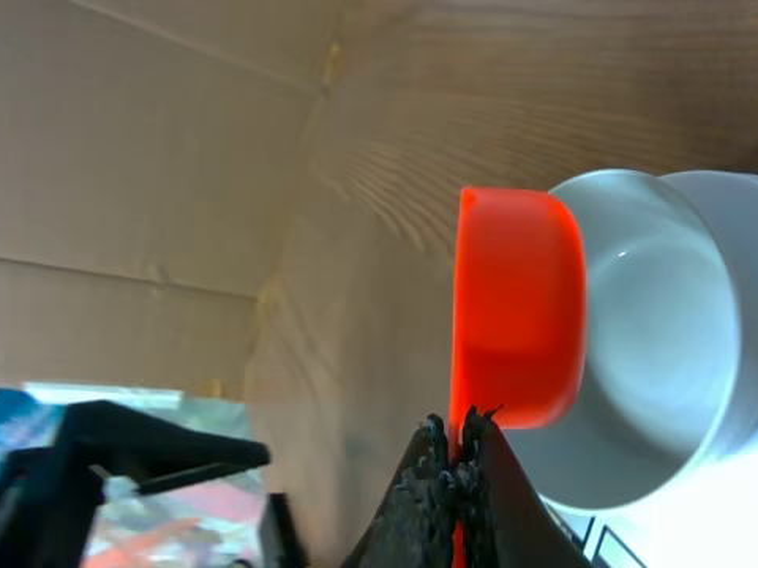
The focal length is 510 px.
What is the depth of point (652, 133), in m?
0.27
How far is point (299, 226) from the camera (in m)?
0.82
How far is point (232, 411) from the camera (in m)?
0.97
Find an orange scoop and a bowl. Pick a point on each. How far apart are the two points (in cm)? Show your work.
Orange scoop: at (518, 261), depth ≈ 10.8 cm
Bowl: at (665, 409), depth ≈ 19.4 cm
Offset in the image plane ≈ 8.7 cm
Depth offset = 19.4 − 10.8 = 8.6 cm
Straight-line distance = √(offset in the image plane² + depth offset²) = √(8.7² + 8.6²) = 12.2 cm
